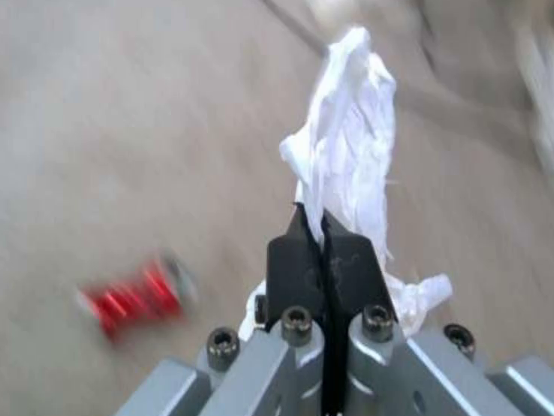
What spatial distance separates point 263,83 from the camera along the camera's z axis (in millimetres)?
870

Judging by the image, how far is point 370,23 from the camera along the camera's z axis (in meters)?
1.034

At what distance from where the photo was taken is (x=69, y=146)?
0.755 m

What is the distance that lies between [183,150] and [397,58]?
1.802 feet

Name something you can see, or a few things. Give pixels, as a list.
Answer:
- crumpled white tissue [350, 147]

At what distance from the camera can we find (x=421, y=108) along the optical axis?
2.507ft

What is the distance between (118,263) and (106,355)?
124 mm

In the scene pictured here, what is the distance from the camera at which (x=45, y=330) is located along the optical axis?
48.9 centimetres

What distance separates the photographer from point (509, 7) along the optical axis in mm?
1041

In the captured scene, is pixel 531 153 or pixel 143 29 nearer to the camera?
pixel 531 153

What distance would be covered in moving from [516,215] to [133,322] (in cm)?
56.7

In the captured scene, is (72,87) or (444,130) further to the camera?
(72,87)

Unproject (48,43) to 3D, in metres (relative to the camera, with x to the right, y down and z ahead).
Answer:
(-0.671, -0.361, 1.094)

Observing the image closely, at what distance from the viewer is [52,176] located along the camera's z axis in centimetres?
69.7

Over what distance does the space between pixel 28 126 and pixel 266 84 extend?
531 mm

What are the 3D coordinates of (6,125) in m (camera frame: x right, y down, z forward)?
(-0.598, -0.136, 0.818)

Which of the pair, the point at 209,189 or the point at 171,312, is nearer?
the point at 171,312

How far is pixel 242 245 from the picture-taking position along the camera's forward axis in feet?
1.836
